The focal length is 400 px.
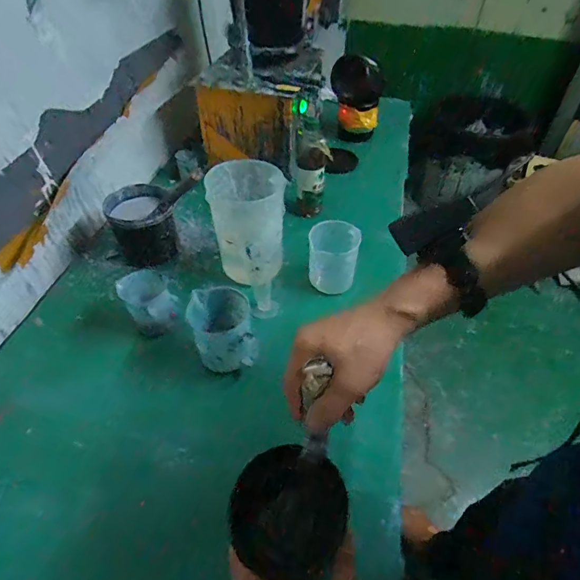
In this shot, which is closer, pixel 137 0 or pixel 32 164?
pixel 32 164

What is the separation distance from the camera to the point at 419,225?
0.949 m

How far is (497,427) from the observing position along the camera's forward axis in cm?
46.2

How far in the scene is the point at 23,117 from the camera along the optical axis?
70.1 centimetres

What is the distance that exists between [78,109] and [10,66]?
151 millimetres

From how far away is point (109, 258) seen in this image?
0.808m

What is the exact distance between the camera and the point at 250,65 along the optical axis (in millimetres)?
895

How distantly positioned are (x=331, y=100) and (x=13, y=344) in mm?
984

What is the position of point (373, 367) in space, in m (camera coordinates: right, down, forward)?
(0.072, 0.067, 0.336)

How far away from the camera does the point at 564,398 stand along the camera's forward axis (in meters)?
0.418

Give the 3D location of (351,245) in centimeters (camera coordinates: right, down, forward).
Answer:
(11.9, -8.5, 75.4)

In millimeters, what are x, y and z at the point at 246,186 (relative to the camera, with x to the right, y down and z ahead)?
(-78, -193, 749)

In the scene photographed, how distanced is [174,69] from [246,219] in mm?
645

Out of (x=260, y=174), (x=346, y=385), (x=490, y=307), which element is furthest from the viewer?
(x=260, y=174)

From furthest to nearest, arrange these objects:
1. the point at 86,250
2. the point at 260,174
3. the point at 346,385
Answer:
1. the point at 86,250
2. the point at 260,174
3. the point at 346,385

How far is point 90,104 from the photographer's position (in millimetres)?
841

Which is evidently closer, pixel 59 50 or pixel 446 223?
pixel 59 50

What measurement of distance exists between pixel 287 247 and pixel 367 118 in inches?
22.08

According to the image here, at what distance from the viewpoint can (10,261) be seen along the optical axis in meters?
0.716

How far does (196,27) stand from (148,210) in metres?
0.609

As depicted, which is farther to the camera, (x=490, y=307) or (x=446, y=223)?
(x=446, y=223)

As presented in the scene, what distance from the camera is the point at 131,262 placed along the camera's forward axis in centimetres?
79.1

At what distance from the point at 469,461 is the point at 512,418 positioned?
3.10 inches
